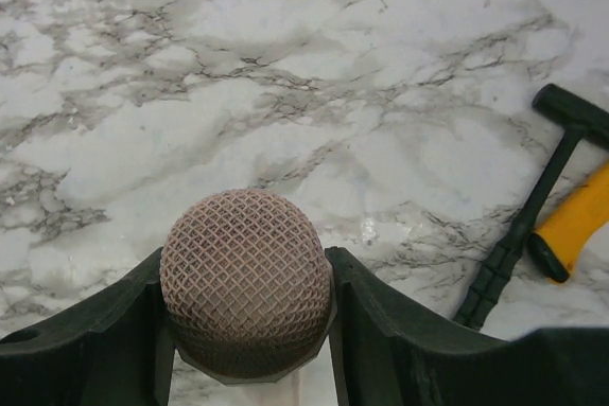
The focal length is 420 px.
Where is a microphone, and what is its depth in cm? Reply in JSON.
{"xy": [246, 285], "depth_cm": 9.9}
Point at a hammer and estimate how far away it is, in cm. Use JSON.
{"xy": [581, 119], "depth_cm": 31.2}
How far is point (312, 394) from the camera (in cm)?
31.7
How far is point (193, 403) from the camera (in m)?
0.32
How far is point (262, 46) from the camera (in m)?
0.36
